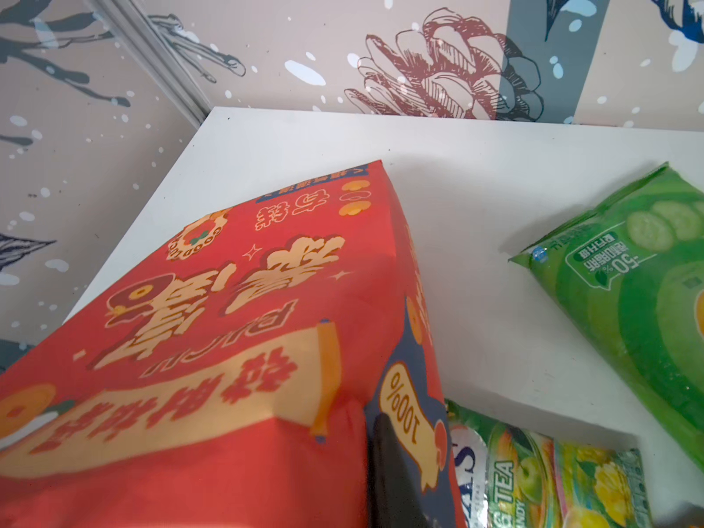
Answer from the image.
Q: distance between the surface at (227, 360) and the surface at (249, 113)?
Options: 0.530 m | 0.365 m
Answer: 0.530 m
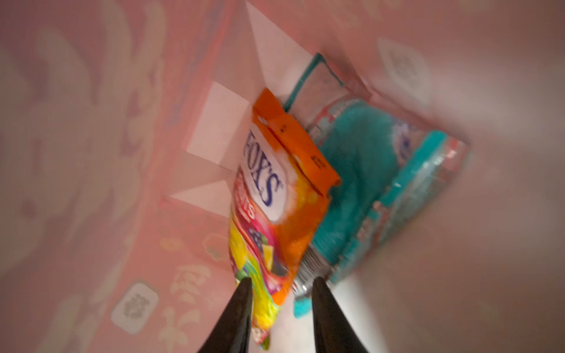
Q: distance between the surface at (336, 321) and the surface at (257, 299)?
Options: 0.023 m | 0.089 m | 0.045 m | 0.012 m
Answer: 0.089 m
